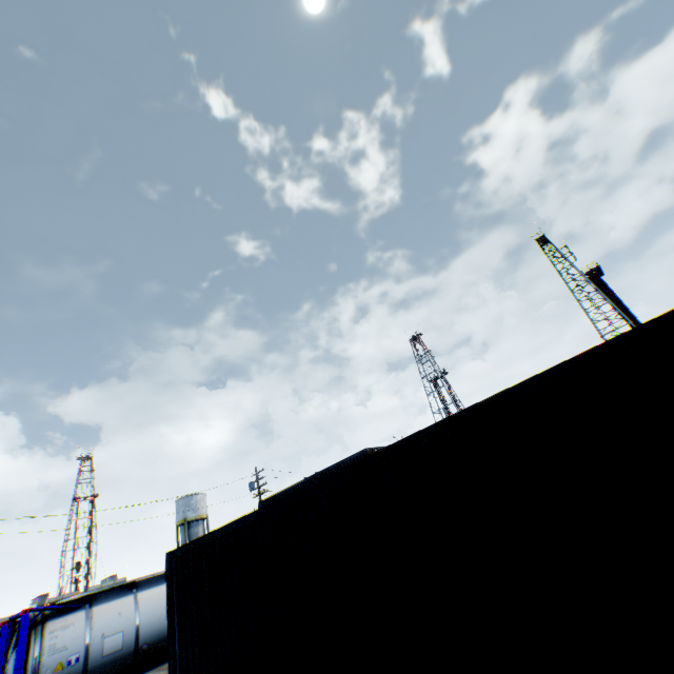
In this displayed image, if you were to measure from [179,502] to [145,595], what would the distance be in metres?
40.0

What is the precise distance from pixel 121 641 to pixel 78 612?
1850 millimetres

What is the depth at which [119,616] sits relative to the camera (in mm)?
12312

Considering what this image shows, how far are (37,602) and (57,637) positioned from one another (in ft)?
278

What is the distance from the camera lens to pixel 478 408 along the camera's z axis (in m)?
3.52

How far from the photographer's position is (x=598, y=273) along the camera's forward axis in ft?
177

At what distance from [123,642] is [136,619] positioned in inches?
26.1

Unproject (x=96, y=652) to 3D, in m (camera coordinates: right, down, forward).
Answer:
(-8.19, 10.74, 11.48)

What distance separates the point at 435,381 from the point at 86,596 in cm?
7169

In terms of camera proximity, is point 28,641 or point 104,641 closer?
point 28,641

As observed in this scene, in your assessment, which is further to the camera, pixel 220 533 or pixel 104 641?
pixel 104 641

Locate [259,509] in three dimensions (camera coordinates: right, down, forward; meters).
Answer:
(-1.34, 2.97, 5.82)

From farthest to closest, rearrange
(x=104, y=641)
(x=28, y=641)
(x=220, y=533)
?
(x=104, y=641), (x=28, y=641), (x=220, y=533)

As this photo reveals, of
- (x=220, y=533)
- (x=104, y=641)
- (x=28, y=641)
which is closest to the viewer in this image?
(x=220, y=533)

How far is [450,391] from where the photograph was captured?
240 feet

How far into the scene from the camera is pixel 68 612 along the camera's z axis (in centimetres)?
1173

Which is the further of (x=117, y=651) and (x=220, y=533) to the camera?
(x=117, y=651)

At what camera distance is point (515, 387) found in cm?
331

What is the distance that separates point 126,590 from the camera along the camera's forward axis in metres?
13.1

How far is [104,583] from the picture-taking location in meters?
71.1

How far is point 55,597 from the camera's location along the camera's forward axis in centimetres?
6544

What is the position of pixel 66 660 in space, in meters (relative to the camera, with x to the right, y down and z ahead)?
(-8.77, 10.52, 10.95)

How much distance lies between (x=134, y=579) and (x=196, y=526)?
3935 centimetres
